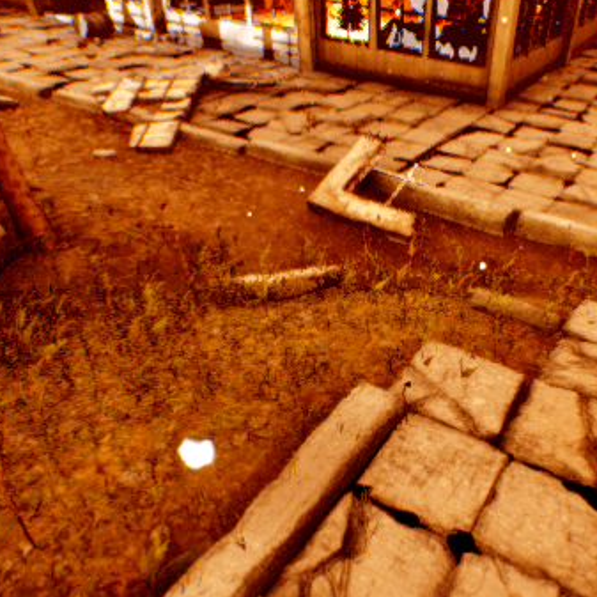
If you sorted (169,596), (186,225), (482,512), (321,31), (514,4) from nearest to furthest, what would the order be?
(169,596) < (482,512) < (186,225) < (514,4) < (321,31)

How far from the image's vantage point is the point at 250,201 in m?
9.14

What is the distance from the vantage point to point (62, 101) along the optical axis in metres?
13.3

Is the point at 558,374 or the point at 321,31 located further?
the point at 321,31

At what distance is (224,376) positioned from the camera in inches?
180

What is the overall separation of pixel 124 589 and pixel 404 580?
1569 mm

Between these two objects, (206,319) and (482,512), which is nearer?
(482,512)

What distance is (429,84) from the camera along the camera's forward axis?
13506mm

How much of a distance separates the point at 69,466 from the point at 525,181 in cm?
819

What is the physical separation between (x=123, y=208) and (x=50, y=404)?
4.78 m

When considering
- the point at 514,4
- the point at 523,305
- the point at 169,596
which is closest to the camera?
the point at 169,596

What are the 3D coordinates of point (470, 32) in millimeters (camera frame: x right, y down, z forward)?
(4539, -6752, 15059)

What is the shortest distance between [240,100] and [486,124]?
17.2 feet

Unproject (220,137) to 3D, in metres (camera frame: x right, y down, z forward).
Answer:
(-1.26, -2.79, 11.06)

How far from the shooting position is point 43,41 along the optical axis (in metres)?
17.5

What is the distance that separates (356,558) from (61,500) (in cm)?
191

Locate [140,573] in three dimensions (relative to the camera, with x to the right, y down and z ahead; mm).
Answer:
(-883, 1586, 3279)

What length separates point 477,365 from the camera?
429 cm

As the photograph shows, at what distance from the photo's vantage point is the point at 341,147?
10.8 meters

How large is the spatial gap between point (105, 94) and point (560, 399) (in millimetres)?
11901

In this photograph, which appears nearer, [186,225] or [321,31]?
[186,225]

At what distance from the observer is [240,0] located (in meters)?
22.1

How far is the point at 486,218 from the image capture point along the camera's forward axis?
26.9 ft
